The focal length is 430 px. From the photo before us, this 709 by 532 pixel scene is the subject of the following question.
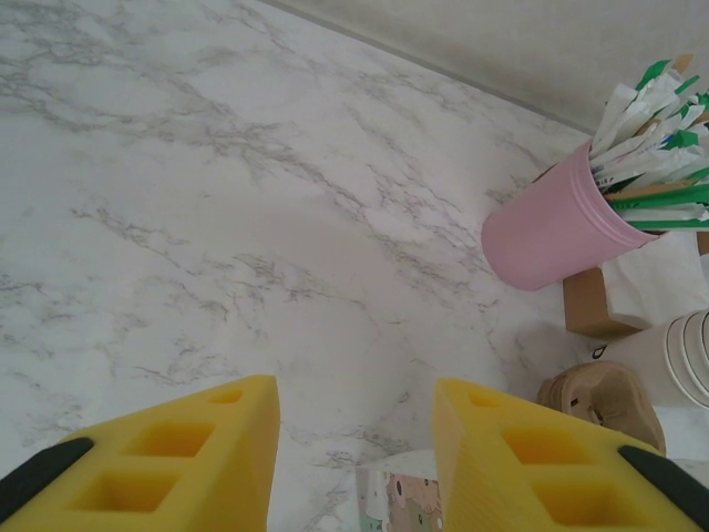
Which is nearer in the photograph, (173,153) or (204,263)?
(204,263)

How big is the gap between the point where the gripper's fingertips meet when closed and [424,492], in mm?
202

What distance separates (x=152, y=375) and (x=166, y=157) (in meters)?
0.20

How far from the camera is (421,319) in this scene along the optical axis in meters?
0.44

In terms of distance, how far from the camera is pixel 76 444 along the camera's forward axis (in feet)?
0.21

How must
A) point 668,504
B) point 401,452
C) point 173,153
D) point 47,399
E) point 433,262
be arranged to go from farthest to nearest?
point 433,262 → point 173,153 → point 401,452 → point 47,399 → point 668,504

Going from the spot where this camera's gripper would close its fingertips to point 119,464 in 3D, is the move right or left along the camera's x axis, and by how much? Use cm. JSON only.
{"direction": "left", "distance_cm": 3.3}

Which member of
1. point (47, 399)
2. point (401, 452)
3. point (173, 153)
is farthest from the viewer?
point (173, 153)

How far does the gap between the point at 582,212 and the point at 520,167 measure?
0.21m

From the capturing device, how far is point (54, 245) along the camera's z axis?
1.151ft

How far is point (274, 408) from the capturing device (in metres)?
0.09

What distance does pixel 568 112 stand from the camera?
63.7cm

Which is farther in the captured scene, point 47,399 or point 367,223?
point 367,223

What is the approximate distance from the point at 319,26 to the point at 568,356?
496 millimetres

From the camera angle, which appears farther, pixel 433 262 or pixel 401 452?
pixel 433 262

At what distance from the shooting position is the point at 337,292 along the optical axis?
1.373 feet

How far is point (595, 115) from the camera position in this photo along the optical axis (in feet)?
2.10

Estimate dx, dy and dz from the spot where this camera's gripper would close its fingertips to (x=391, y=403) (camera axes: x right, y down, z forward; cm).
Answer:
(3.5, 9.8, 30.1)

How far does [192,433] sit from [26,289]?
347 mm

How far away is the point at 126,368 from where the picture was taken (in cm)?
33.6

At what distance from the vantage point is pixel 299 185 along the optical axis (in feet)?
1.47

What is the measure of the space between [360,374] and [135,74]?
36.9 cm

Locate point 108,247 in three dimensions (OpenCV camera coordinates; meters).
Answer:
(-0.207, -0.015, 0.364)

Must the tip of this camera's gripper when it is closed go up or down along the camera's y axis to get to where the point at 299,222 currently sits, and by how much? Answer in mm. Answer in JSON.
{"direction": "up", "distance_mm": 73}

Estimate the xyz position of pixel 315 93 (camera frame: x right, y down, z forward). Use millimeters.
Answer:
(-43, -198, 497)

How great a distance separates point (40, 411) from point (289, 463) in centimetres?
18.8

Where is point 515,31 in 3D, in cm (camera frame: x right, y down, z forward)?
(20.6, -29.5, 54.0)
